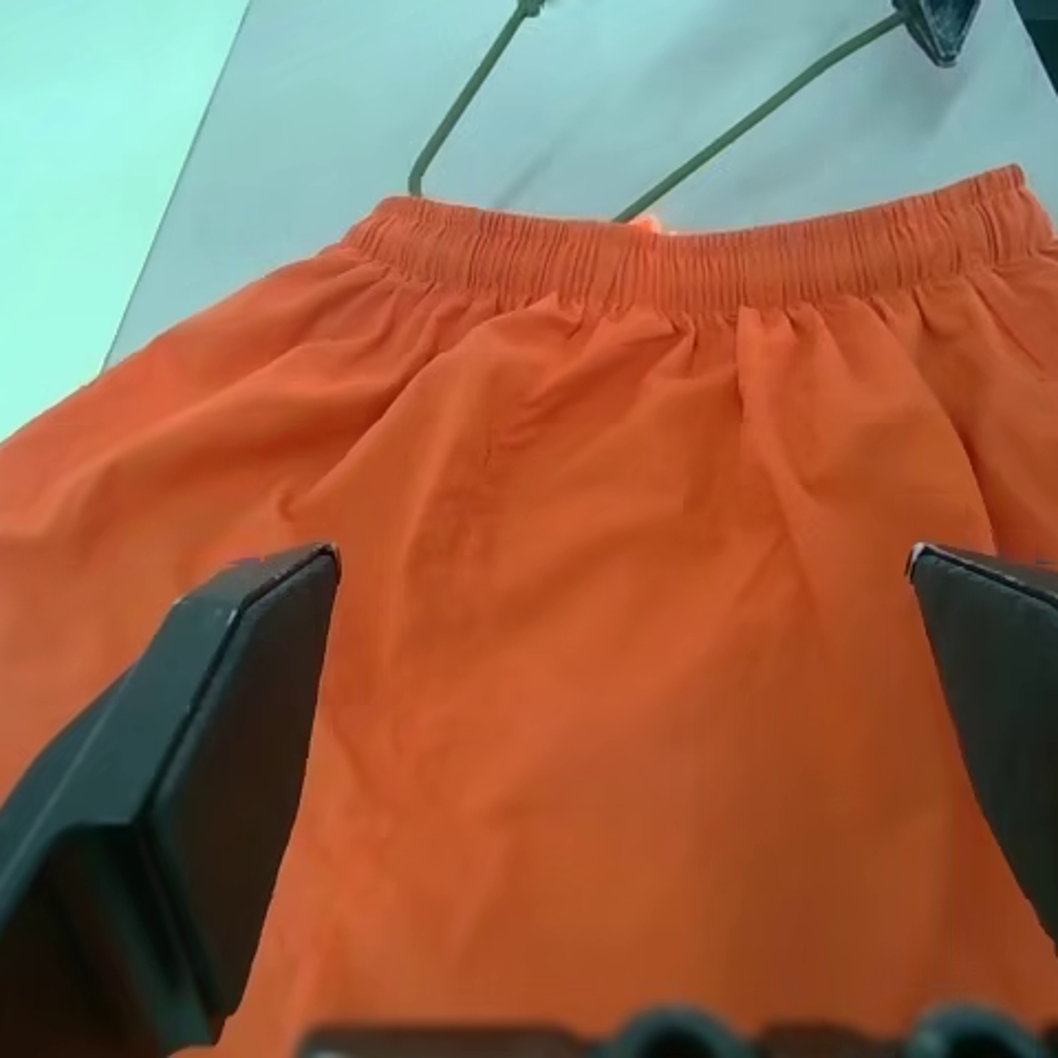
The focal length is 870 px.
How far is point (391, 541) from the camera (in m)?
0.236
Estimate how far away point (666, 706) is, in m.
0.204
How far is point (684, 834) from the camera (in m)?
0.192
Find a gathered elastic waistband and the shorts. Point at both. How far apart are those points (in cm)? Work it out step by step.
Gathered elastic waistband: pixel (986, 219), depth ≈ 25.0 cm
Shorts: pixel (622, 472), depth ≈ 23.6 cm
Gap across the image ≈ 13.1 cm
Depth gap = 25.0 - 23.6 = 1.4 cm
Distance = √(gap across the image² + depth gap²) = √(13.1² + 1.4²) = 13.2 cm
